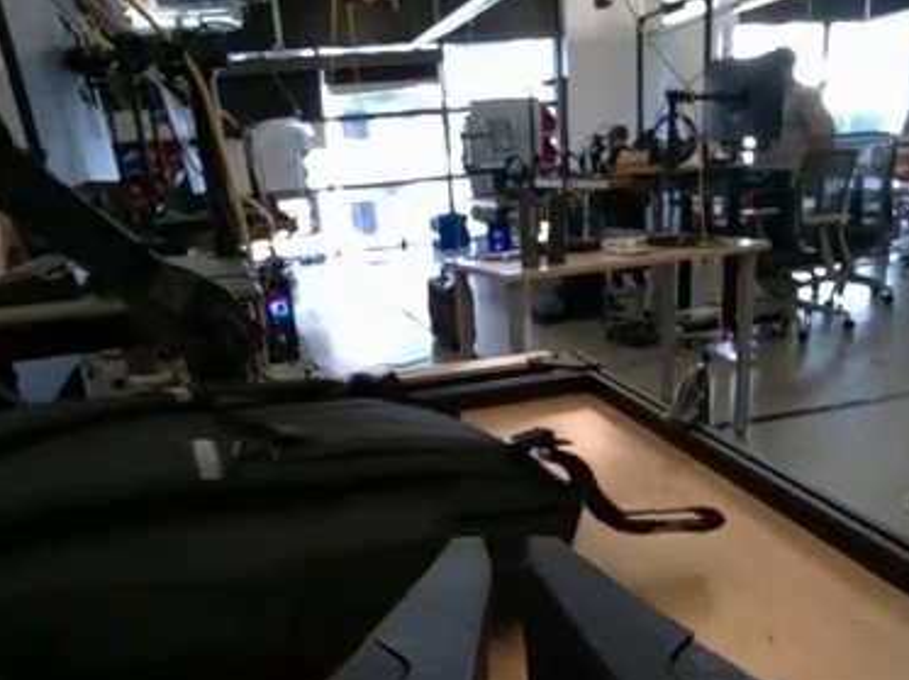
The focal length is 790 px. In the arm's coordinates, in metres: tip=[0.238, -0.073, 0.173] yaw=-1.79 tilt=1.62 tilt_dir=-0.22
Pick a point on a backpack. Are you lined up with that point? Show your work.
Backpack: pixel (130, 554)
Spot straight below the gripper: below the image
Offset right in the image ≈ -0.146 m
Offset up in the image ≈ 0.209 m
Image right, in the arm's axes = (cos(yaw), sin(yaw)) = (cos(-1.79), sin(-1.79)) = (-0.217, -0.976)
Image up, in the arm's axes = (-sin(yaw), cos(yaw)) = (0.976, -0.217)
Move = offset right × image right + offset up × image up = -0.146 × (-0.217, -0.976) + 0.209 × (0.976, -0.217) = (0.236, 0.097) m
New position = tip + move = (0.238, -0.073) + (0.236, 0.097) = (0.474, 0.024) m
Length of the move = √(0.236² + 0.097²) = 0.255 m
Lined up (within 0.02 m)? 0.255 ≥ 0.02, so no
